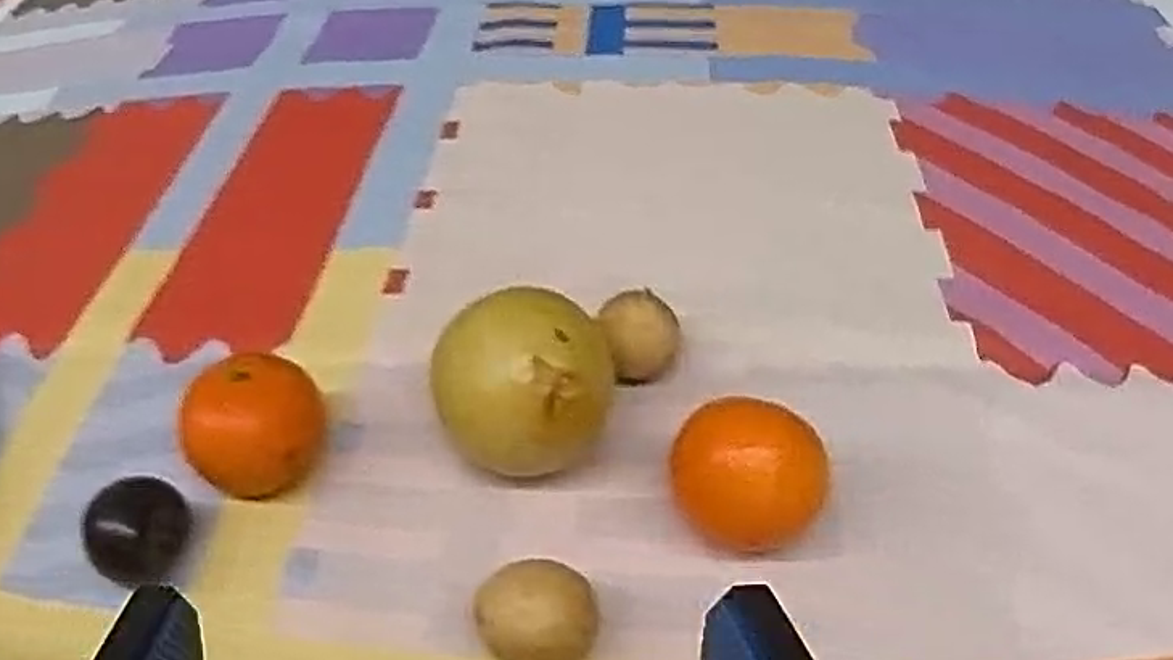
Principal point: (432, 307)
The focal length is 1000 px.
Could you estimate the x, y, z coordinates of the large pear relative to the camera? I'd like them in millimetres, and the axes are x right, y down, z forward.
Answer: (17, 11, 240)
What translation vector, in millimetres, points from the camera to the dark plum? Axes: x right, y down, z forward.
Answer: (-81, 48, 243)
